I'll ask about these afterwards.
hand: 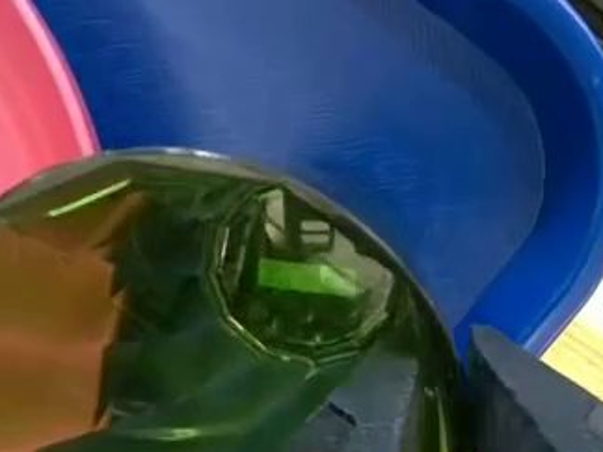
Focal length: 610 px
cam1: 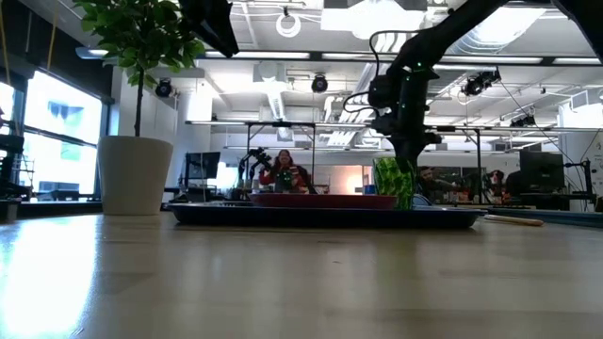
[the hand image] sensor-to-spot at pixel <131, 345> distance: 0.115 m
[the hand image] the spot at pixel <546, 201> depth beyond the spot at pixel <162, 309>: 0.068 m
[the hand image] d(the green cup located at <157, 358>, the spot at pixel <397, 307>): 0.047 m
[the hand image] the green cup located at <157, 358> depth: 0.116 m
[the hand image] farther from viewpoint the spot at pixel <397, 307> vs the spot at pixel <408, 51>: the spot at pixel <408, 51>
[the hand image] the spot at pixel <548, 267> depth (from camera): 0.175 m
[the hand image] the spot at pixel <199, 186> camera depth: 0.101 m
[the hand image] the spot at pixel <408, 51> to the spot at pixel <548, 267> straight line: 0.080 m
